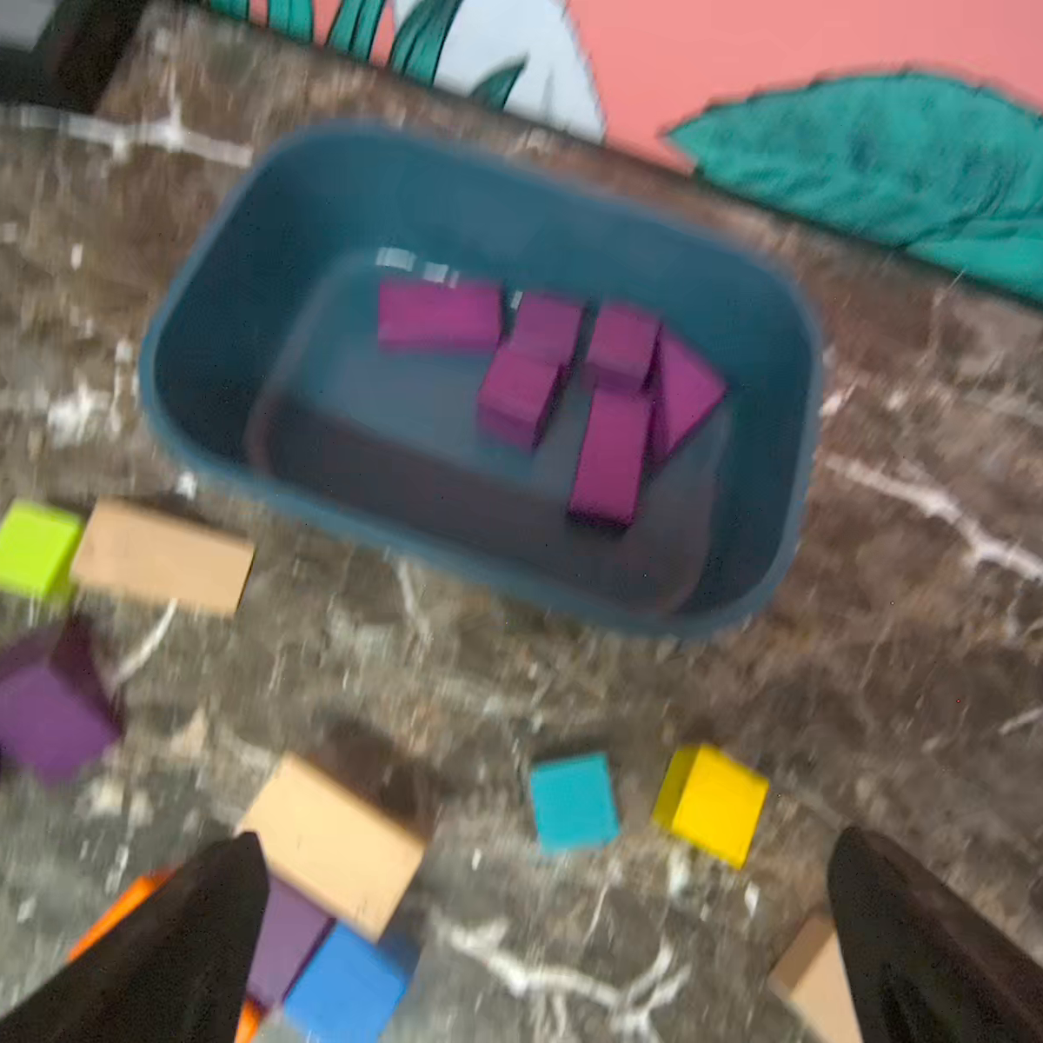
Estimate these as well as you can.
Q: What's the physical length of the purple bar located at (617,428)?
[A] 2.3 cm
[B] 9.7 cm
[C] 3.7 cm
[D] 6.0 cm
A: [D]
Q: What would you say the width of the purple bar located at (617,428) is?
[A] 4.7 cm
[B] 2.9 cm
[C] 1.7 cm
A: [B]
